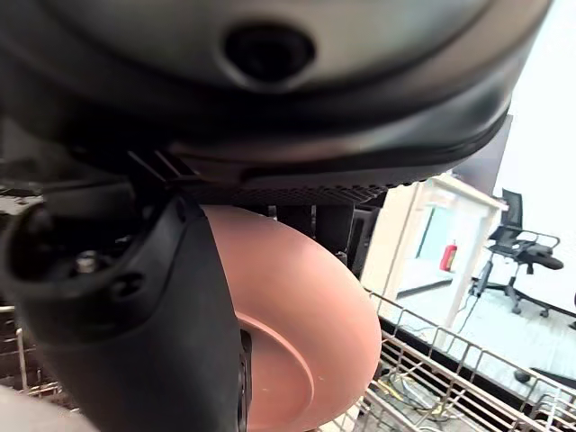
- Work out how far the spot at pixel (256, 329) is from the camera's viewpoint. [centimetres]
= 9.8
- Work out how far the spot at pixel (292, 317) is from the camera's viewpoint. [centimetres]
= 9.8
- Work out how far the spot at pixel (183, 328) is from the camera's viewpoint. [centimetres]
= 5.5
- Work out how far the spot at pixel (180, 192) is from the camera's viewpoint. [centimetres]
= 5.8
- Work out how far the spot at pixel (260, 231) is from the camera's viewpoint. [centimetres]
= 9.9
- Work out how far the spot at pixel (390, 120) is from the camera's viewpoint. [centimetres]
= 5.4
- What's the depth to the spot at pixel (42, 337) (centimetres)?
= 4.6
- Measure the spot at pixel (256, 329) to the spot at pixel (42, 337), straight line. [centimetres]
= 6.3
